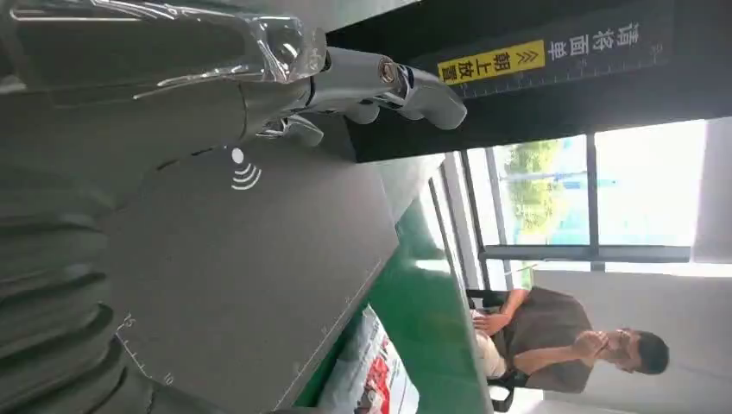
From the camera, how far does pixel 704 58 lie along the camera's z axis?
0.916ft

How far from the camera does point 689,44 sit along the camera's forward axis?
0.280m

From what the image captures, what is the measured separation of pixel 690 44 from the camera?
0.279 metres

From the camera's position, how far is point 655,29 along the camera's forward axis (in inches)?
11.20

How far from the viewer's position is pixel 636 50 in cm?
29.4
